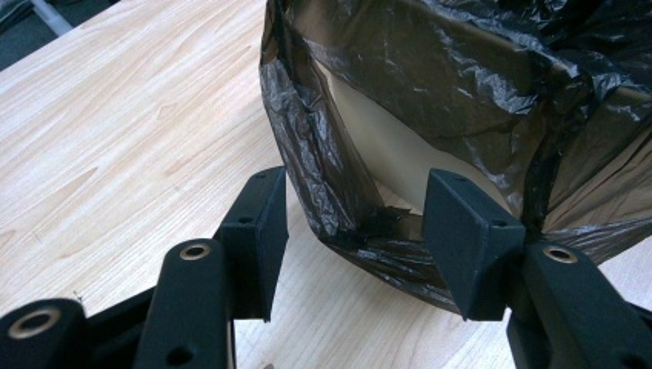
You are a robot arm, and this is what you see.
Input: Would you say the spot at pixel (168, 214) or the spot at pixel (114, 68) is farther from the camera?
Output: spot at pixel (114, 68)
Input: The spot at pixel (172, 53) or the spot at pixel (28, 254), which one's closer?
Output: spot at pixel (28, 254)
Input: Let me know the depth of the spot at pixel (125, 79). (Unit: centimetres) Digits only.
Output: 32.3
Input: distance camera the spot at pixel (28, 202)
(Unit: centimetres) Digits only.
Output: 26.5
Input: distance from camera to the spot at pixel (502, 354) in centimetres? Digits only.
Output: 18.5
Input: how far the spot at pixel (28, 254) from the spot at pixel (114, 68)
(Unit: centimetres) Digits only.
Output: 19.0
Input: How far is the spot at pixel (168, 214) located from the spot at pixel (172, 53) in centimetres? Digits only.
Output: 18.2
